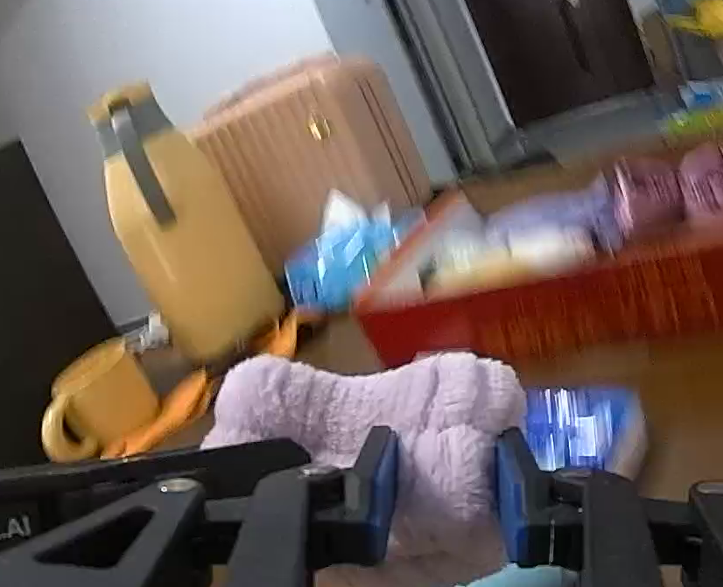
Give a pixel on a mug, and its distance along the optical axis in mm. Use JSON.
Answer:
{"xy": [94, 402], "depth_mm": 602}

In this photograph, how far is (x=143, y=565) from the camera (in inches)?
2.64

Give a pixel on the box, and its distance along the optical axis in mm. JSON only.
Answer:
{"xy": [576, 315], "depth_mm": 381}

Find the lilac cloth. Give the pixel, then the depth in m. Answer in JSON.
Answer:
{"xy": [357, 411], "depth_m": 0.152}

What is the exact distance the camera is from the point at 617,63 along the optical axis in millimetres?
4400

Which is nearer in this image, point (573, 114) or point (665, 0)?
point (665, 0)

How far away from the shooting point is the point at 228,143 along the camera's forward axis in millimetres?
781

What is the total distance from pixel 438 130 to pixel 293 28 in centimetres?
121.9

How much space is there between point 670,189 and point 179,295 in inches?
20.06

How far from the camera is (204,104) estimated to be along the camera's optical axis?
3328 millimetres

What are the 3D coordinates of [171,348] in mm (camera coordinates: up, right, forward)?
(-73, -255, 849)

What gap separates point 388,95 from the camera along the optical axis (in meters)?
0.80

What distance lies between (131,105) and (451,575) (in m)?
0.65

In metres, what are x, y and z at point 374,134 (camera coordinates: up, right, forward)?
(0.187, 0.013, 0.753)

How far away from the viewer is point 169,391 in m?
0.70

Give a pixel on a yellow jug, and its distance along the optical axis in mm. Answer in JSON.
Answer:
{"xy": [182, 227], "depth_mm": 683}

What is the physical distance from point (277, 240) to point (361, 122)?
18.6 centimetres

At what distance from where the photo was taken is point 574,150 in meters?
3.87

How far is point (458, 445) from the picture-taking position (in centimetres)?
13.5

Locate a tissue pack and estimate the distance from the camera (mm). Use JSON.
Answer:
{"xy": [340, 245], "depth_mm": 667}

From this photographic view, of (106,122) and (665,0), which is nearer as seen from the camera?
(106,122)

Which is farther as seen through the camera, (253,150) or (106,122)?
(253,150)
